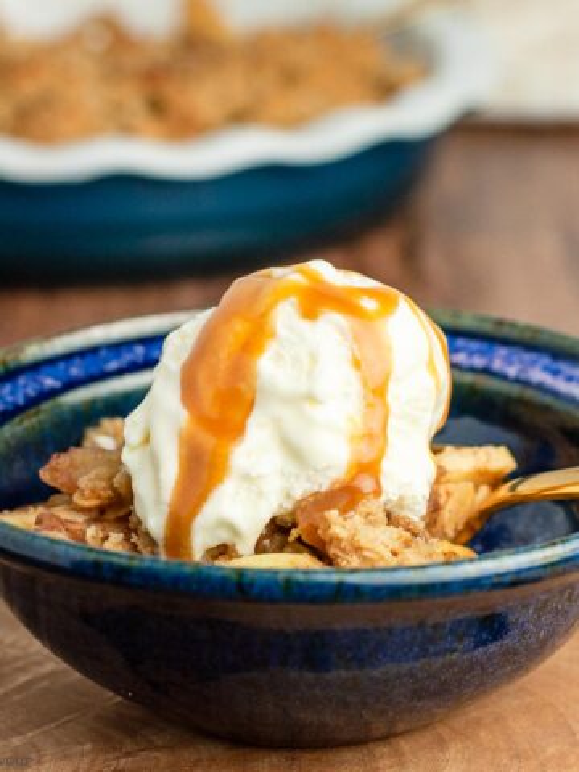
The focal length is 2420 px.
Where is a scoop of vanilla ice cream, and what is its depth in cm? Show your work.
Position in the image: (293, 422)
Edges: (132, 483), (444, 364)
Apparent span = sqrt((444 - 132)^2 + (483 - 364)^2) = 334 px
Physical span: about 7.0 cm
Distance from the camera = focal length * physical span / apparent span = 2420 * 7.0 / 334 = 50.7 cm
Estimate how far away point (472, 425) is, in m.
0.59
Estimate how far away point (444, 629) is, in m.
0.46
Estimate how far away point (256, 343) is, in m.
0.50
